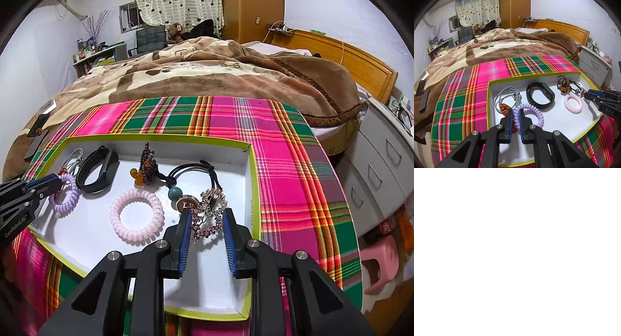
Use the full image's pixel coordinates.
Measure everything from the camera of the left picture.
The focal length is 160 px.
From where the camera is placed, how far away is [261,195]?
0.153 m

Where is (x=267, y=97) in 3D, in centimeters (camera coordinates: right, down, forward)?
(18.7, -23.1, 41.6)

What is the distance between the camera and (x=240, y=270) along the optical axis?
0.061 metres

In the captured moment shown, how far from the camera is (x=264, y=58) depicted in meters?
0.717

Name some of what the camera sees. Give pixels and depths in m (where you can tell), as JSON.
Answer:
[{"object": "plaid cloth", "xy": [285, 168], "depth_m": 0.176}, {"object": "rhinestone brooch", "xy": [210, 214], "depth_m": 0.131}, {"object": "beaded bracelet", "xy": [148, 165]}, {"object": "pink coil hair tie", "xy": [136, 214]}]

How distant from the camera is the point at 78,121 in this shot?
0.279 m

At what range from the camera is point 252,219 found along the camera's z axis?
11.5cm

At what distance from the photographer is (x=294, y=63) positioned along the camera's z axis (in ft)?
1.854

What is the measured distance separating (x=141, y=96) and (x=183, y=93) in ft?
0.460

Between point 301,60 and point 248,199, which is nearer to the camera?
point 248,199

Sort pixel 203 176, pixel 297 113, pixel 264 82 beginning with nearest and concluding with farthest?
pixel 203 176 → pixel 297 113 → pixel 264 82

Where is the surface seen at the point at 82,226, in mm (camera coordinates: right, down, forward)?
(-133, 57, 126)

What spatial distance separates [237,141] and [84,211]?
0.186m

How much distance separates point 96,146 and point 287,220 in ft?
0.823

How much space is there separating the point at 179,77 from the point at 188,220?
1.978 feet

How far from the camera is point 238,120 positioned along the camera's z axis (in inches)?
9.45

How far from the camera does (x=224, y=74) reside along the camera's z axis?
55.1 cm

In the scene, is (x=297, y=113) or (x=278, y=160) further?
(x=297, y=113)
